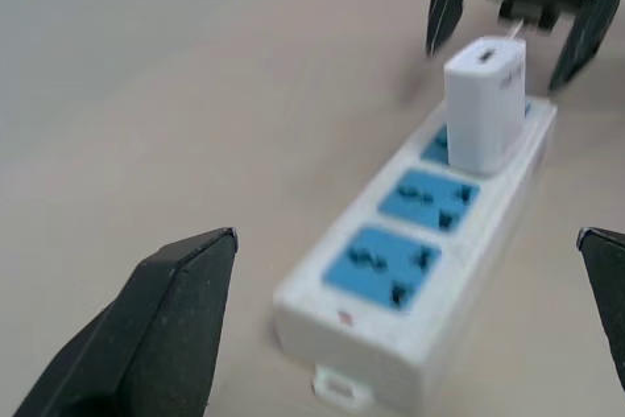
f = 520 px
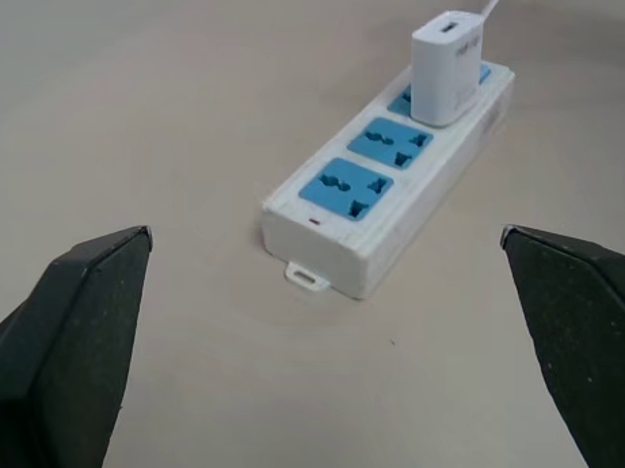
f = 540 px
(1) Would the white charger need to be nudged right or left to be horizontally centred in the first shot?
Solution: Left
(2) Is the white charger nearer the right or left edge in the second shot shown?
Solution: Right
